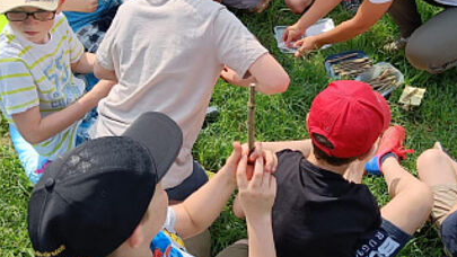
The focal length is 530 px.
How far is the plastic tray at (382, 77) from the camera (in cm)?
375.8
